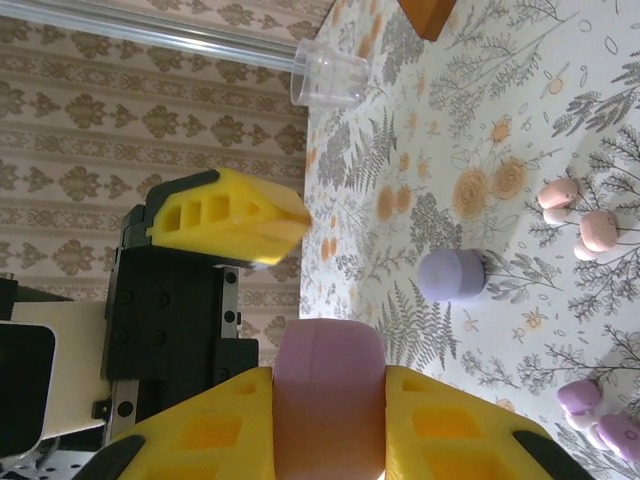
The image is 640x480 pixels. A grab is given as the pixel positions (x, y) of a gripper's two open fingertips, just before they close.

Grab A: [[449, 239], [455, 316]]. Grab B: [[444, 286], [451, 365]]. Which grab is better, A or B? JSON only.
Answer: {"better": "A", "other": "finger_hits_object"}

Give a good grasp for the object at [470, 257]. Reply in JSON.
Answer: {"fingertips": [[457, 237], [460, 315]]}

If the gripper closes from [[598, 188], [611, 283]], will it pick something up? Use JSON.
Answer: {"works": true}

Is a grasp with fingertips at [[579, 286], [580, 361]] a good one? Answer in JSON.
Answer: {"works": false, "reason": "misses"}

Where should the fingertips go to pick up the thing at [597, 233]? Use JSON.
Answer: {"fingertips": [[593, 173], [606, 301]]}

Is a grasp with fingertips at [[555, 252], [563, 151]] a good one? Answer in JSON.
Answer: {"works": true}

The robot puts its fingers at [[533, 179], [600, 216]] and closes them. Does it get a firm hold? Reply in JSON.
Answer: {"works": false, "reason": "blocked"}

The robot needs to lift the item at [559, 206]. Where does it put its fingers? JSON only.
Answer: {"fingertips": [[555, 241], [573, 161]]}

